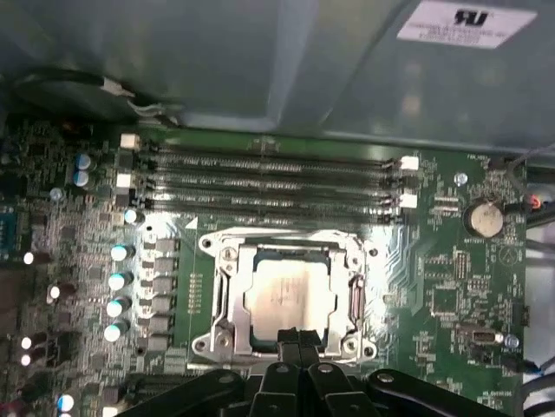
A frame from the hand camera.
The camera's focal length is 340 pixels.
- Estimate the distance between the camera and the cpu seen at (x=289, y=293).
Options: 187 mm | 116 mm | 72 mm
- 187 mm
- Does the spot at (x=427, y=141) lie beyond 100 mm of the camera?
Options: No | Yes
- Yes
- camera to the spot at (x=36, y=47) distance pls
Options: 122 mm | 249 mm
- 122 mm
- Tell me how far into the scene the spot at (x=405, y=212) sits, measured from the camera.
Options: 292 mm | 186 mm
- 186 mm
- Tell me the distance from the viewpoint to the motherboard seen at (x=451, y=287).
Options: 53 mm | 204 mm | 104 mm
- 204 mm
